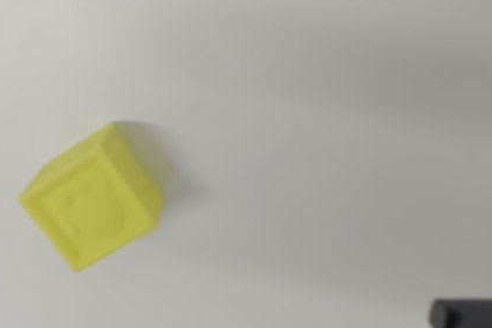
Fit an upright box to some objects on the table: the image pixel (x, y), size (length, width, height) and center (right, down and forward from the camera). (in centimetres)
yellow cube block: [94, 198]; [5.7, 5.6, 4.9]; [-8.4, 1.5, 33.1] cm

